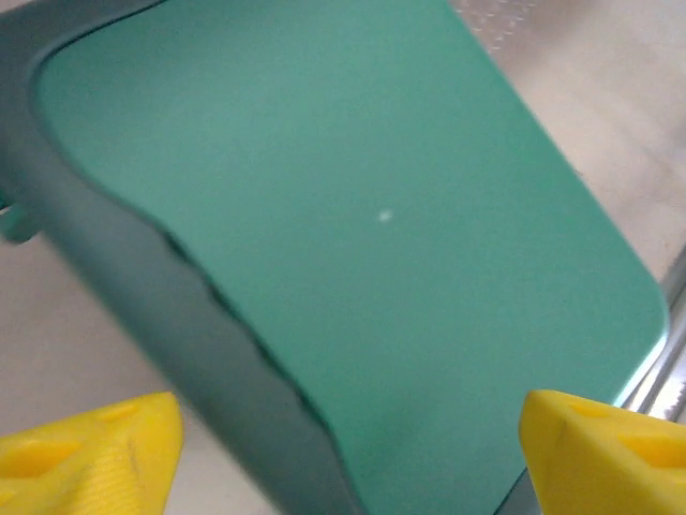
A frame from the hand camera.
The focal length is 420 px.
Distance of the spot at (556,367) from camera < 9.7 inches? -> Yes
What's the depth of the spot at (459,190) in this frame, in inches? Round it. -> 5 inches
Tell me the distance from the camera to the spot at (401,352). Use inches. Round it. -> 5 inches
Depth of the spot at (507,496) from the viewer, in inches? Round it. -> 5 inches
The spot at (460,464) or the spot at (424,31): which one is farther away from the camera? -> The spot at (424,31)
Report the depth value at the spot at (1,143). Use inches. Round it. -> 4 inches
Checking: how far is the spot at (507,496) from the spot at (424,31), in inches? Round it. -> 6 inches
